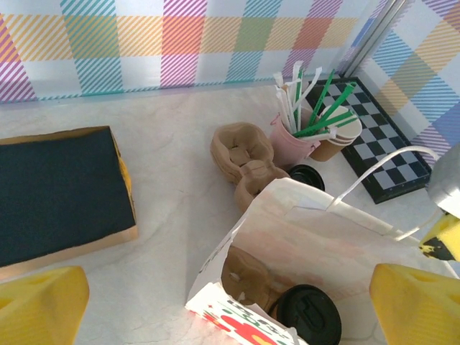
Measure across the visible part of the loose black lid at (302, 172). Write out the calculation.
Physical size: about 7.5 cm
Edges: (290, 168), (323, 181)
Apparent size = sqrt((323 - 290)^2 + (181 - 168)^2) = 35 px
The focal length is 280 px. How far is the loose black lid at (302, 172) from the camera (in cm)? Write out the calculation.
Depth = focal length * physical size / apparent size = 280 * 7.5 / 35 = 60.0 cm
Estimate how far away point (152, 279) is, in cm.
44.8
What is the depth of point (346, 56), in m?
0.866
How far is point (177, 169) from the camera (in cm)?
56.6
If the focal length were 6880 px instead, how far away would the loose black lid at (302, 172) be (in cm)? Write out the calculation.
Depth = focal length * physical size / apparent size = 6880 * 7.5 / 35 = 1474.3 cm
